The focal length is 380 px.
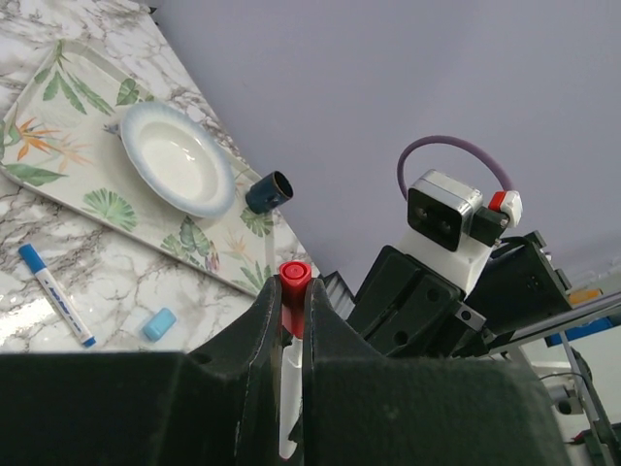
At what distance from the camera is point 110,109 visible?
57.6 centimetres

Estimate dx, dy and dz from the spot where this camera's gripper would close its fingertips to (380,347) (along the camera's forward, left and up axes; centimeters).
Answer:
(7.7, -4.7, -4.7)

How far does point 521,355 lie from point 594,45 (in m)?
0.626

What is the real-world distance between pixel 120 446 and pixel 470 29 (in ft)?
2.770

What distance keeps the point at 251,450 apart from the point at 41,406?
42 millimetres

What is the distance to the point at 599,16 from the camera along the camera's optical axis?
64.4 cm

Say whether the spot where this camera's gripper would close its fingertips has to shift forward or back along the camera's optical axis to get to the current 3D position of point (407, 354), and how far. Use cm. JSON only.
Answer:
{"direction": "forward", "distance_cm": 8.1}

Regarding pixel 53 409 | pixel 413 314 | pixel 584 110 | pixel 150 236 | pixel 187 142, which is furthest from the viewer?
pixel 584 110

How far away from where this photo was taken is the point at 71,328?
1.282 ft

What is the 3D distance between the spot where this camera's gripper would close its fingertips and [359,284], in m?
0.803

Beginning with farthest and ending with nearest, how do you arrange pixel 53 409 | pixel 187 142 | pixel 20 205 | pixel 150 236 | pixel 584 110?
1. pixel 584 110
2. pixel 187 142
3. pixel 150 236
4. pixel 20 205
5. pixel 53 409

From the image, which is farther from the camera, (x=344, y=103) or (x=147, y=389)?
(x=344, y=103)

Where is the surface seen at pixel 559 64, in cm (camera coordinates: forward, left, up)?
(68.2, -44.7, 31.4)

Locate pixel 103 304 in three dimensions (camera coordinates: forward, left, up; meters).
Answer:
(0.431, 0.240, -0.076)

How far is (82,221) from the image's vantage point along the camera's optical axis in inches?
18.09

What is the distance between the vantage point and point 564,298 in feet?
0.979

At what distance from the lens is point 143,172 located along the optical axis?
0.513 meters

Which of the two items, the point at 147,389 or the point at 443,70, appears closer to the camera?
the point at 147,389

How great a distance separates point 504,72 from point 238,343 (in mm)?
805

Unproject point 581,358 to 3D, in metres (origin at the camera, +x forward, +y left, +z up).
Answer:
(0.916, -0.655, -0.295)

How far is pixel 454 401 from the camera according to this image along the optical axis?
0.104 ft

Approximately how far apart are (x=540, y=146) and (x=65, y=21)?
0.866 metres

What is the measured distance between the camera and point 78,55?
577mm

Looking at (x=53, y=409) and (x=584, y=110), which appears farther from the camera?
(x=584, y=110)

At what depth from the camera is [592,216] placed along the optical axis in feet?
2.508

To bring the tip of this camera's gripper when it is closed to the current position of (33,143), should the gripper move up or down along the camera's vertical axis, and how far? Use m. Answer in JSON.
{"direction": "up", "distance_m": 0.132}

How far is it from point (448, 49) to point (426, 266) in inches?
24.89
